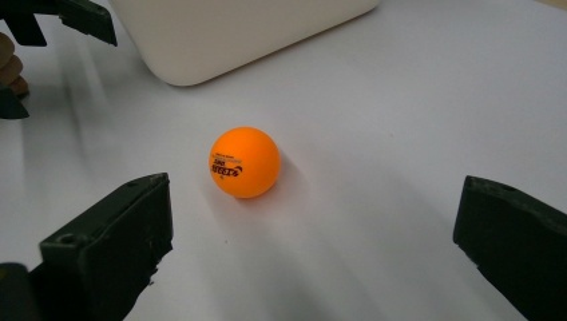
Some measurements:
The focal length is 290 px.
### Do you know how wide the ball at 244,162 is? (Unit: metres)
0.038 metres.

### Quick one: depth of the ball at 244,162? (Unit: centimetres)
14.8 centimetres.

